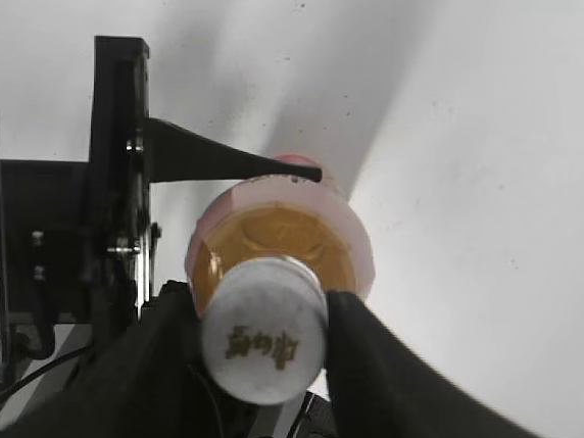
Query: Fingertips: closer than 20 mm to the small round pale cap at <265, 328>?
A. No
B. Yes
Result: B
